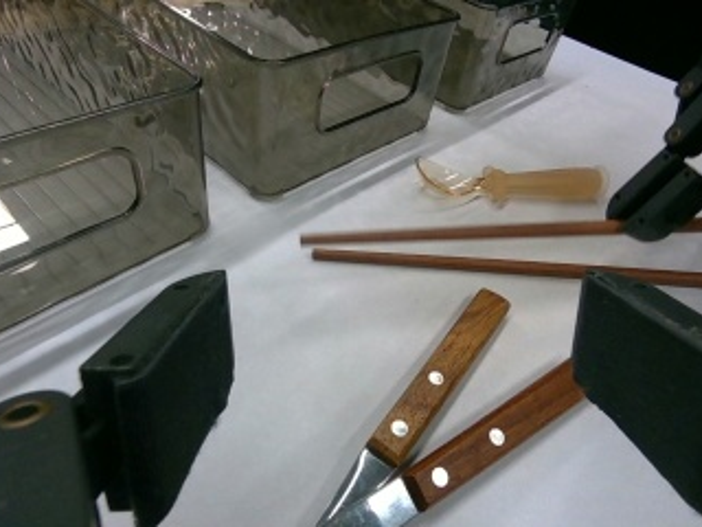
Give the depth of the point at (531, 407) relative to the camera.
(a) 17.8 cm (b) 9.3 cm

a

Camera distance of the point at (47, 115)?
(a) 15.0 cm (b) 53.5 cm (c) 7.9 cm (d) 28.3 cm

d

which one closer to camera, the point at (619, 165) or the point at (53, 334)?
(a) the point at (53, 334) (b) the point at (619, 165)

a

How much larger is the depth of the point at (481, 23) than that of the point at (34, 146)?
(a) 16.4 cm (b) 30.7 cm

a

how far away is the point at (672, 398) from the camera in this shot
(a) 7.1 cm (b) 10.8 cm

a

Estimate the true distance between the point at (531, 407) and the point at (47, 115).
(a) 58.4 cm (b) 30.3 cm

b

